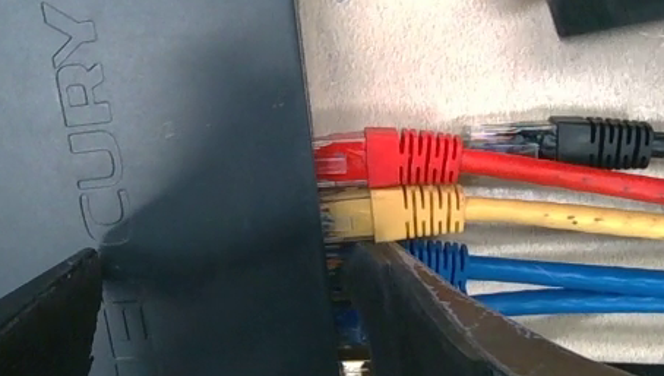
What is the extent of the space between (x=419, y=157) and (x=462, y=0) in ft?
0.134

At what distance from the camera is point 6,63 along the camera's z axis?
0.437ft

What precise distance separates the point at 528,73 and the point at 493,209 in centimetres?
3.6

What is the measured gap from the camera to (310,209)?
0.143 metres

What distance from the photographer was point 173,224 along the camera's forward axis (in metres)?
0.144

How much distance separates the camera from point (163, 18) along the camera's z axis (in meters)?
0.131

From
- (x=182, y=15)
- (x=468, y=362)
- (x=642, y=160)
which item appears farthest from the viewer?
(x=642, y=160)

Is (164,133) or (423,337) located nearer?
(423,337)

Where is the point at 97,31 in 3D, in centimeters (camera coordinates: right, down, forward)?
(-5.1, -3.4, 13.1)

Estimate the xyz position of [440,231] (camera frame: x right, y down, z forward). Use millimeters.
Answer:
(25, 10, 153)

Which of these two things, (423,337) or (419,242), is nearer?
(423,337)

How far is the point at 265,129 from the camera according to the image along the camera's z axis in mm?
138

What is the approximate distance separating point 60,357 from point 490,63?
0.386 ft

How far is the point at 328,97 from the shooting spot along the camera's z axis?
0.527 feet

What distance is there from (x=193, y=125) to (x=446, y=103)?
0.065m

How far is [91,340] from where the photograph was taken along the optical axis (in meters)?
0.131

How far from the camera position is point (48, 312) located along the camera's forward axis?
0.105 metres

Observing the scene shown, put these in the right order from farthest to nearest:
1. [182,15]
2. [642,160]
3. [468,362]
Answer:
[642,160], [182,15], [468,362]

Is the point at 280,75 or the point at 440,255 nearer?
the point at 280,75

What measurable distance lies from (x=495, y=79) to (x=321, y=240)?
6.0 centimetres

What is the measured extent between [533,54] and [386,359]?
8.2 cm

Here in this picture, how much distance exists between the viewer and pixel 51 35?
132 mm

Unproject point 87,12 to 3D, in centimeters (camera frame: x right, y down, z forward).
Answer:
(-5.3, -3.8, 13.0)
